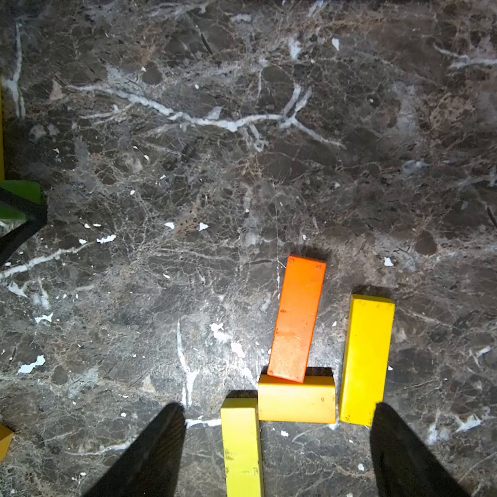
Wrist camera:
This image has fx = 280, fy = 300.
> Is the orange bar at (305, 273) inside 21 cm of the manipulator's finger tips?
yes
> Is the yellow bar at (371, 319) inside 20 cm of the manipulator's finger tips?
yes
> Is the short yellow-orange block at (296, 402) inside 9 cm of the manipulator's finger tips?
no
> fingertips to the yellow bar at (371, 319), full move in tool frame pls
7.0 cm to the right / 4.5 cm down / 10.2 cm forward
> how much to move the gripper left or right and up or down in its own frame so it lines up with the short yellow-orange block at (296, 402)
1.6 cm to the right / 10.5 cm down
